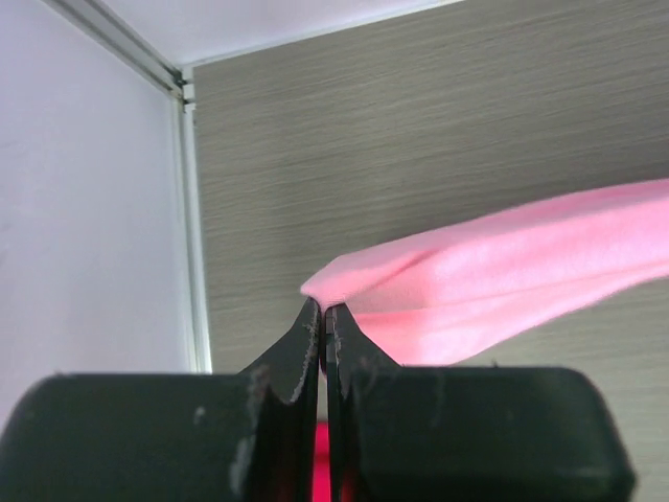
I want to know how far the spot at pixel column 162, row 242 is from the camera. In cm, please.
Somewhere near 53.9 cm.
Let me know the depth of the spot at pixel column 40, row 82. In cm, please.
It's about 38.6 cm away.
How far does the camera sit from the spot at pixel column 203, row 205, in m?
I'd say 0.541 m.
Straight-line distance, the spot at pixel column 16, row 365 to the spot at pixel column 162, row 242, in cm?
Somewhere around 23.6 cm.
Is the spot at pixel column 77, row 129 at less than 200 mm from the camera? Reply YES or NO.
NO
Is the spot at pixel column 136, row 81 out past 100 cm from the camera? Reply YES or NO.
NO
